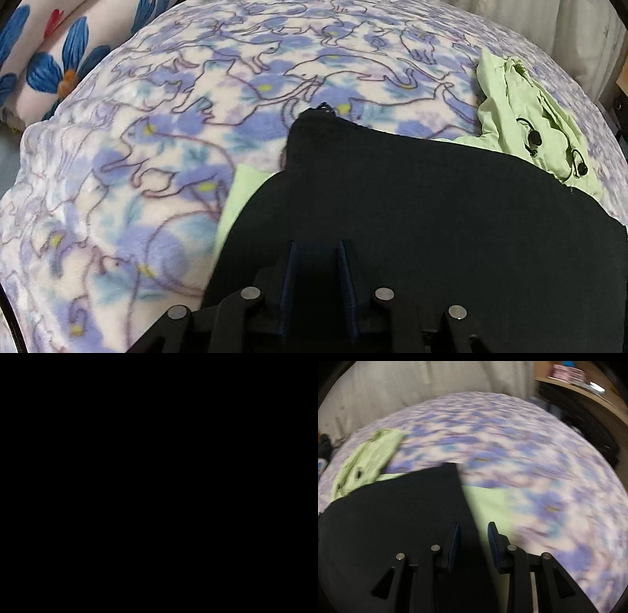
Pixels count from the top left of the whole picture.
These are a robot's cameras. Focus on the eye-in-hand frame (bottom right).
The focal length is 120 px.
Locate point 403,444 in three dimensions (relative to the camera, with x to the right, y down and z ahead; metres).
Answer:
(-0.180, -0.129, 0.247)

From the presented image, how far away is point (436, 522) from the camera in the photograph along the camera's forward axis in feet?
0.410

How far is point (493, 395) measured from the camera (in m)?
0.580

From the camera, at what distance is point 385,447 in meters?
0.200

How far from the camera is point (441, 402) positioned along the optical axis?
496 mm

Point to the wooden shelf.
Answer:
(596, 398)

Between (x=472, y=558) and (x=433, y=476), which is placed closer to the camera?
(x=472, y=558)

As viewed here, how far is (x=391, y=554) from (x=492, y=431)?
302mm

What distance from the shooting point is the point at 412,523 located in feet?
0.403

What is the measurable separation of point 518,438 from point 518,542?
222 mm

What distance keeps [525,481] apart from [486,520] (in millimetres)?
88

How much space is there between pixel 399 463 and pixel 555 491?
284 mm

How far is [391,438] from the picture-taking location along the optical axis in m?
0.220

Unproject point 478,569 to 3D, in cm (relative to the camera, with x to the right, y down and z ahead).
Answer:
(0.5, 7.2, 9.7)

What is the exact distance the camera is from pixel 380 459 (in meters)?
0.183

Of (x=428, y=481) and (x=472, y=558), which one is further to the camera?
(x=428, y=481)

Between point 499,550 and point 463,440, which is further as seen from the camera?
point 463,440

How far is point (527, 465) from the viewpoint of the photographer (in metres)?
0.185
